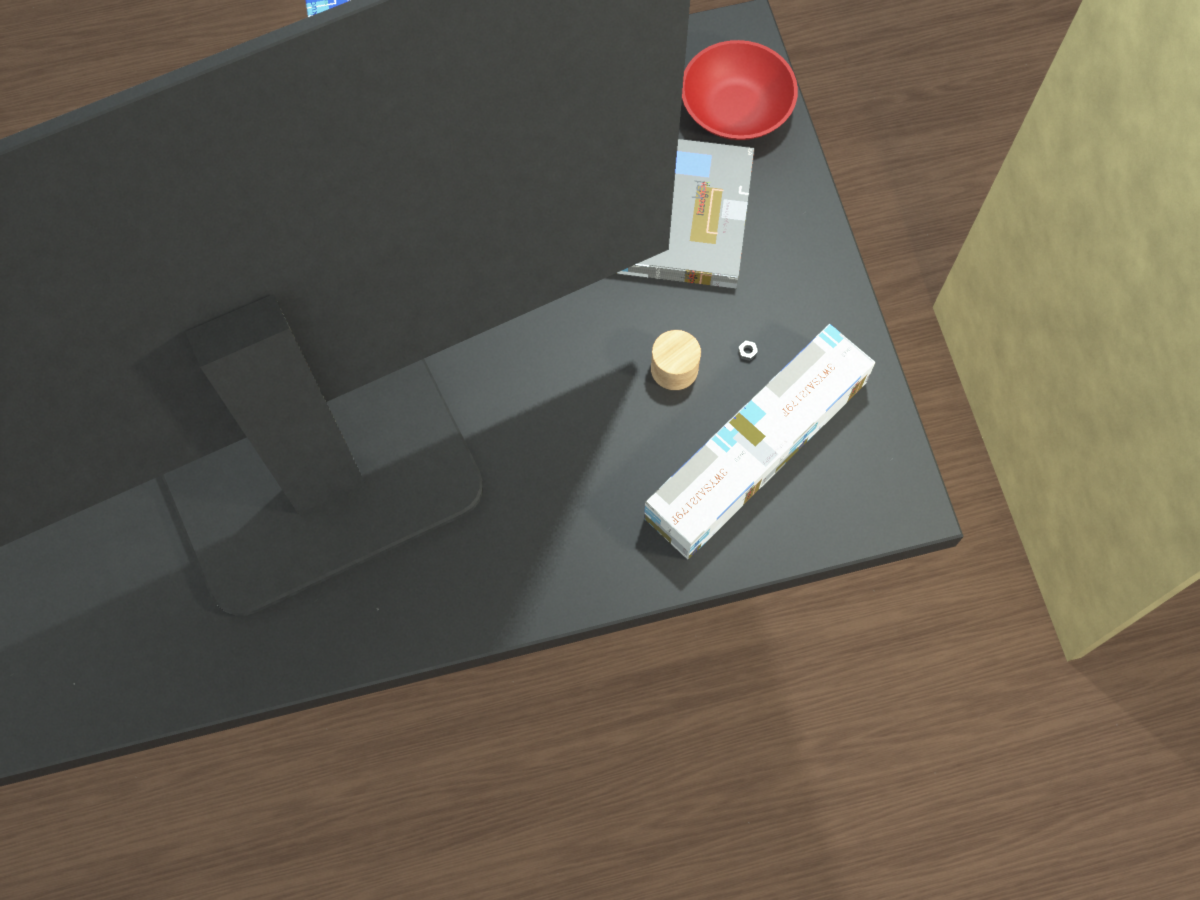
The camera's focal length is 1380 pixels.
distance from camera to point (x=680, y=382)?
Answer:
107.7 centimeters.
Where along the depth axis is the bowl near (x=739, y=89), counting from the camera?
Answer:
118.6 centimeters.
From this vantage point, how far off is the monitor near (x=331, y=228)?
Answer:
78.0 centimeters.
Determine the distance from the cylinder near (x=675, y=359) to the bowl near (x=739, y=89).
Answer:
27.5 centimeters.
From where this photo was taken, how far away is the box near (x=757, y=441)?
Answer:
103.0 centimeters.
The cylinder near (x=675, y=359) nearer to the lens than point (x=1102, y=55)? (Y/N)
Answer:
Y.
